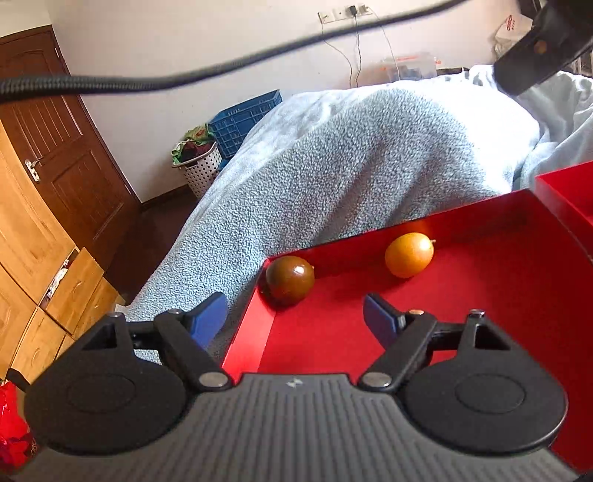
Do you see a dark brown-green round fruit anywhere? Yes or no? yes
